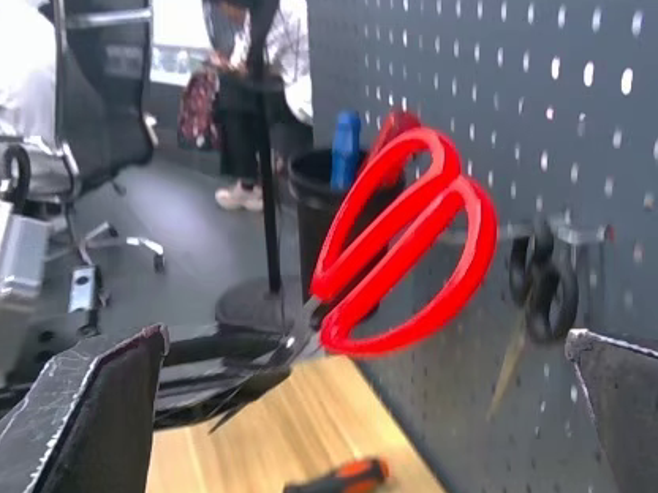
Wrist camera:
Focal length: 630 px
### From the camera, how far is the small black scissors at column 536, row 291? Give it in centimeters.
Approximately 31.0 centimeters.

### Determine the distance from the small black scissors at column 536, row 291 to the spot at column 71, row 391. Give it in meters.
Just about 0.272 meters.

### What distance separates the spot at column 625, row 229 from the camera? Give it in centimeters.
27.9 centimeters or so.

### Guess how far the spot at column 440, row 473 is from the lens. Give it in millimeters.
Roughly 512 millimeters.

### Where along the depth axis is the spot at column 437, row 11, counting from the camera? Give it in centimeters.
40.8 centimeters from the camera.

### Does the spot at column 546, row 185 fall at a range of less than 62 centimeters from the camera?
yep

